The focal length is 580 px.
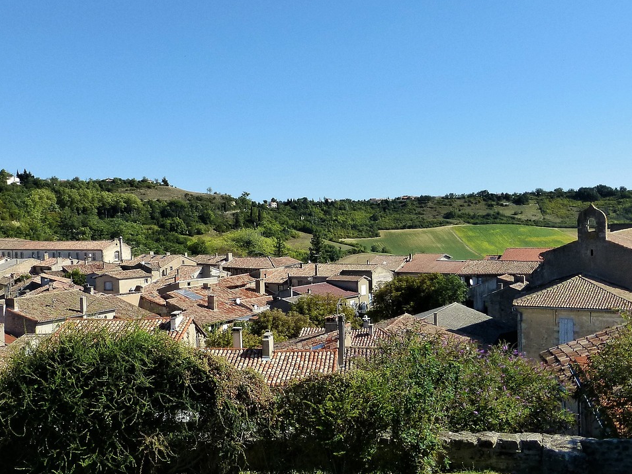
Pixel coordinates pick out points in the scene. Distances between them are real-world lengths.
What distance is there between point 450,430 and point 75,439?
6724 millimetres

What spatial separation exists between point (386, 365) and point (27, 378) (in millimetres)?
6226

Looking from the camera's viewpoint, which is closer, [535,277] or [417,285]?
[535,277]

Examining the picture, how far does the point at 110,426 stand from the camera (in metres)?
9.58

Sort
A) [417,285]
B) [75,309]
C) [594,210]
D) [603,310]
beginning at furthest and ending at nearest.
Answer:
[417,285]
[75,309]
[594,210]
[603,310]

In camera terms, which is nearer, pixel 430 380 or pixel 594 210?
pixel 430 380

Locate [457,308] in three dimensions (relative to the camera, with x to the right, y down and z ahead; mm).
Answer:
(9300, 4695, 38281)

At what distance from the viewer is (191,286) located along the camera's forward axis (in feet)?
193

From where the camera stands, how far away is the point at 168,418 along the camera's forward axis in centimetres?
993

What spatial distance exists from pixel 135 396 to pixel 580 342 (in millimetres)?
13230

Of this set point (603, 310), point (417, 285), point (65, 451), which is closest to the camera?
point (65, 451)

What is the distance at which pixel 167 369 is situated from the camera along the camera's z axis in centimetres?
995

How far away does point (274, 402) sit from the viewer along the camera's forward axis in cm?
997

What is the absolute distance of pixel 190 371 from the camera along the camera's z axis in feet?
32.7

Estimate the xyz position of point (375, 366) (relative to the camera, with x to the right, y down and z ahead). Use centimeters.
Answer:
(113, 247, 1108)

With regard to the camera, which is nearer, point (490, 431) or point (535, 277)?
point (490, 431)

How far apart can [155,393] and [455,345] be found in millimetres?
9394

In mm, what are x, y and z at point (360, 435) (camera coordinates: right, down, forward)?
(737, 3311, 9674)

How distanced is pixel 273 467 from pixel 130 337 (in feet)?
11.0

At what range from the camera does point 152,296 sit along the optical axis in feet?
161

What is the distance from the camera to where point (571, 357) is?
15400 millimetres

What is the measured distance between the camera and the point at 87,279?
64468mm

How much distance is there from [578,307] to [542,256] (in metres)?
7.42
